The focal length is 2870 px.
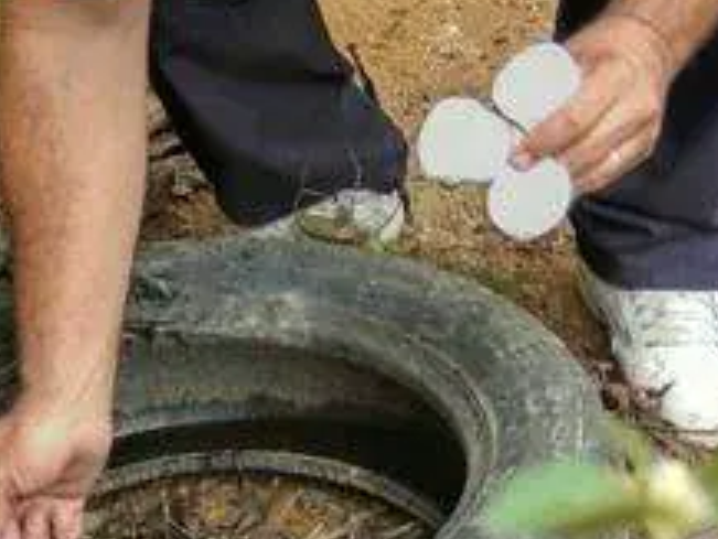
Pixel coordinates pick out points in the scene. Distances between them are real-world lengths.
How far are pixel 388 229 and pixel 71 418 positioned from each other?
812mm

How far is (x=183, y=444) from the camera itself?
11.0 feet

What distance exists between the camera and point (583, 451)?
285cm

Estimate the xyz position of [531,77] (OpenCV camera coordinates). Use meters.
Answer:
(0.16, -0.18, 2.70)

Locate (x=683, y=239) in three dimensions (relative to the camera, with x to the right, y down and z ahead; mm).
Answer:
(380, -35, 3392)

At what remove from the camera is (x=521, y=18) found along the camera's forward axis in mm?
3995

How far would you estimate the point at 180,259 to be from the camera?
3242mm

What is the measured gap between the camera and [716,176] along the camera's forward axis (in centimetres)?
334

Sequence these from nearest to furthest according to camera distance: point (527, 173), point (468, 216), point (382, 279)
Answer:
point (527, 173) → point (382, 279) → point (468, 216)

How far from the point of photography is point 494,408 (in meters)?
2.96

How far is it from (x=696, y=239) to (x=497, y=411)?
54cm

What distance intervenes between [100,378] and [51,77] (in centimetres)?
33

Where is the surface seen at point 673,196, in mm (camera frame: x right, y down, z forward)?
(365, -85, 3365)

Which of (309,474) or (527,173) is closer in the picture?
(527,173)

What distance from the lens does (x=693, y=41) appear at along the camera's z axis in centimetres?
288

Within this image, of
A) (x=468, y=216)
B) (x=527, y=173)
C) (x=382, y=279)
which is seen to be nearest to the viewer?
(x=527, y=173)

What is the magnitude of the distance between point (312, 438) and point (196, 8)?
515 mm

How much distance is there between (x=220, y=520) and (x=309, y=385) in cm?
20

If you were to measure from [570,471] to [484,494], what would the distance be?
1760mm

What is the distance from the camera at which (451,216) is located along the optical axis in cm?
375

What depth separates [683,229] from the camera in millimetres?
3388

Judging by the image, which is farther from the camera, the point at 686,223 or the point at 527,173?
the point at 686,223
